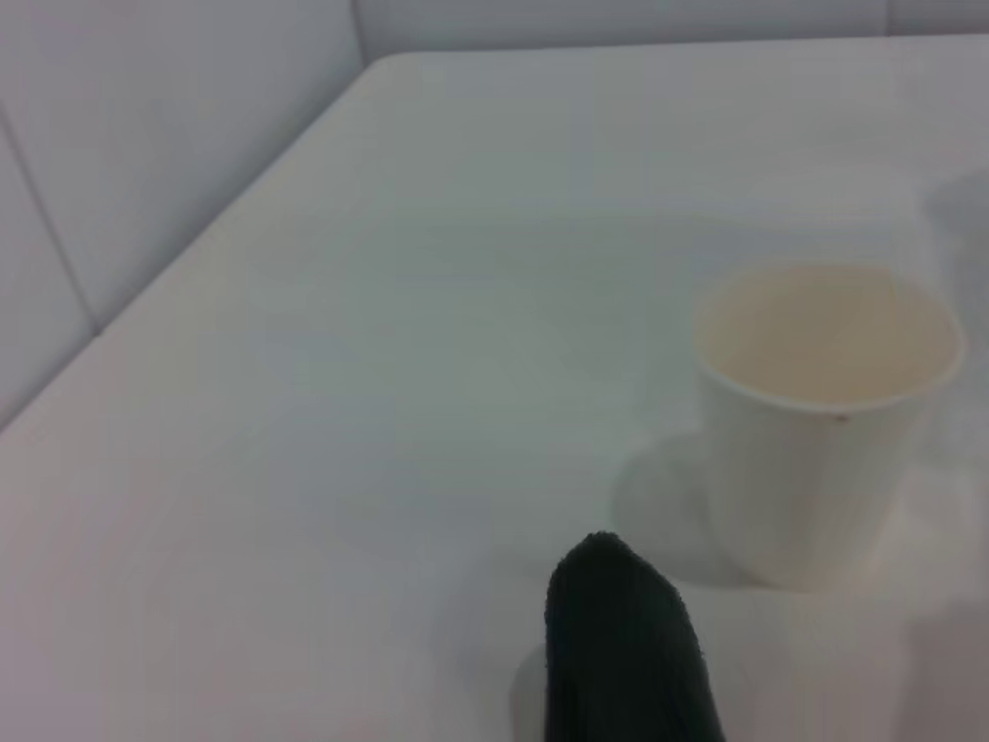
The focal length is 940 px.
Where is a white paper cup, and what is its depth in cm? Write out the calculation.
Position in the image: (825, 359)
Endpoints: (730, 556), (862, 266)
Apparent span = √((862 − 730)² + (556 − 266)²) = 319 px
Actual span ≈ 9.6 cm
Depth = focal length × actual span / apparent span = 940 × 9.6 / 319 = 28.3 cm
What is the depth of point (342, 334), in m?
0.423
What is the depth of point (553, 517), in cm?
32.2
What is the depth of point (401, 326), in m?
0.424
